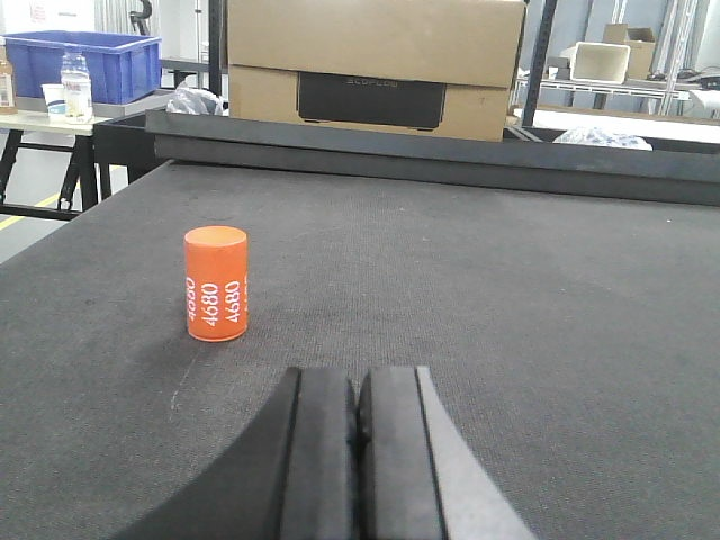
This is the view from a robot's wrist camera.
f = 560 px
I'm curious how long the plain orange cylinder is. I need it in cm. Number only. 8.6
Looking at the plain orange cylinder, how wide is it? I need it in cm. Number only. 4.4
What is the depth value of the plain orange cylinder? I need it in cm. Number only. 39.3
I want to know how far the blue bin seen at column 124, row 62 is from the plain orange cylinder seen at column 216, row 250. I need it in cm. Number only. 131.4
